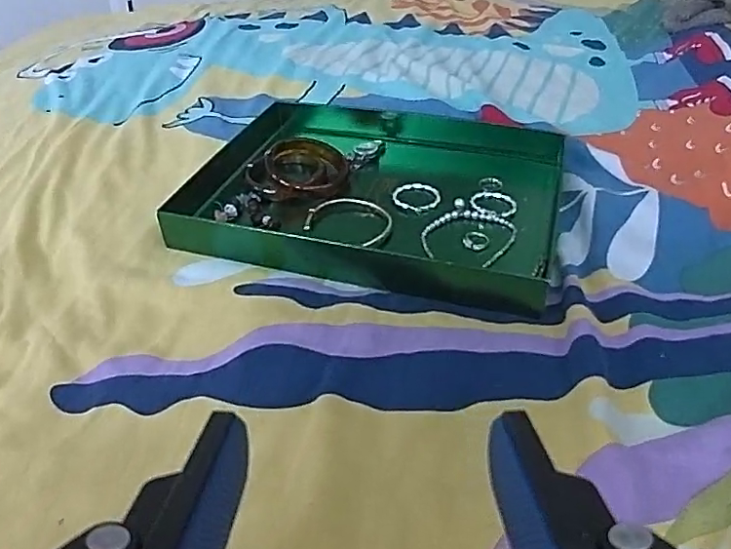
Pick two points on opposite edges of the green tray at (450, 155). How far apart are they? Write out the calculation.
Physical size ≈ 30.8 cm
Edge pixels: (193, 176), (555, 225)
Size in the image = √((555 − 193)² + (225 − 176)²) = 365 px
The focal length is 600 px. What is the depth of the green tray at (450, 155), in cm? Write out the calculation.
Depth = focal length × physical size ÷ size in the image = 600 × 30.8 ÷ 365 = 50.6 cm
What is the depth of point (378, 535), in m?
0.267
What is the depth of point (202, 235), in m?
0.445
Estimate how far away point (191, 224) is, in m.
0.443
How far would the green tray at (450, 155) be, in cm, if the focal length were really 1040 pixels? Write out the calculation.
Depth = focal length × physical size ÷ size in the image = 1040 × 30.8 ÷ 365 = 87.8 cm
